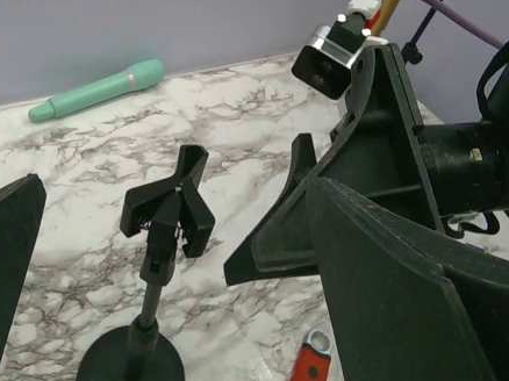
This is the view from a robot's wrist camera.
Question: how far from the stand at (130, 368) are the gripper tips right now
Answer: 34.3 cm

